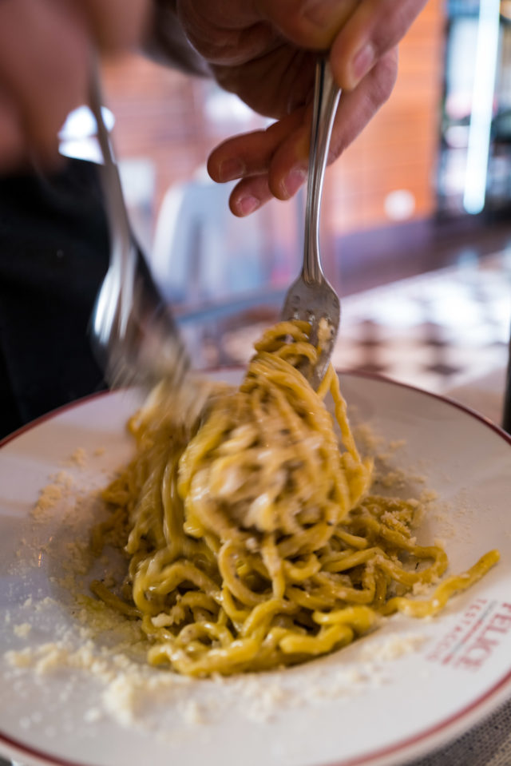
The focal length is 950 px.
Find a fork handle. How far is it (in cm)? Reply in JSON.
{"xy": [318, 164], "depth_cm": 44.9}
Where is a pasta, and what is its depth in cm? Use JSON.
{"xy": [263, 526], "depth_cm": 40.8}
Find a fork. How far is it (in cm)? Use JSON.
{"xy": [130, 293], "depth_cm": 43.0}
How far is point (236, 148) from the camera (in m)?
0.523
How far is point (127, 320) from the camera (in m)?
0.408
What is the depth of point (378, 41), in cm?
39.2
